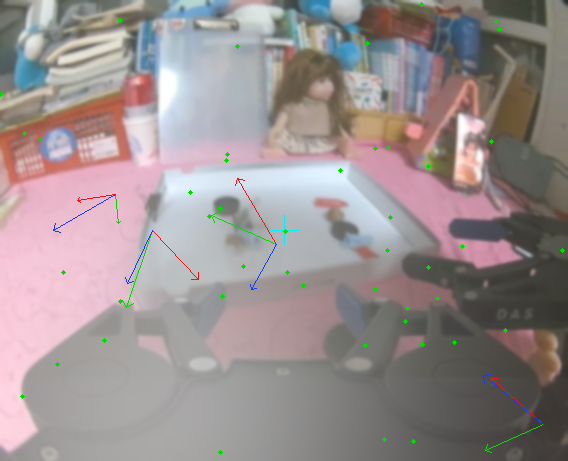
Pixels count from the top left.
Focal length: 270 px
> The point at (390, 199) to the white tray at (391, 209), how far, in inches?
0.6
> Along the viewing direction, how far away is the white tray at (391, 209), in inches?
13.3
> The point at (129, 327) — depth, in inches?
2.8
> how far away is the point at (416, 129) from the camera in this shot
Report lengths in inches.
21.0
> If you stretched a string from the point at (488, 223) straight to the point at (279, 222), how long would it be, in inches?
9.2
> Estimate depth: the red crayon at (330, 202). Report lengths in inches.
14.1
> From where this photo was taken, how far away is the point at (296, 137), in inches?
21.8
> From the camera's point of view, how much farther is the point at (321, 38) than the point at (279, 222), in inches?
9.1
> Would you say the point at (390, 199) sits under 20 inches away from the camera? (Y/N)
Y.
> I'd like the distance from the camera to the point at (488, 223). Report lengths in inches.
7.2
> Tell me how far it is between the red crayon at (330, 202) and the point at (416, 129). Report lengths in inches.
14.1
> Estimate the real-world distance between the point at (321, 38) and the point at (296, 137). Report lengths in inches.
11.6
